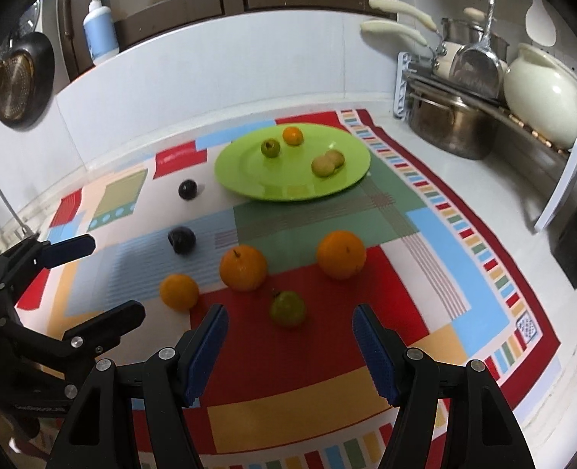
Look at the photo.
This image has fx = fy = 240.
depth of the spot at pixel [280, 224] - 0.249m
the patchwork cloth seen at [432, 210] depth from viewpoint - 0.247m
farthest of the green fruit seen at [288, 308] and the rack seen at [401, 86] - the rack
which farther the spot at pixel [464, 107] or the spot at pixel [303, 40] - the spot at pixel [303, 40]
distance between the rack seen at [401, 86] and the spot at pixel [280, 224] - 0.422m
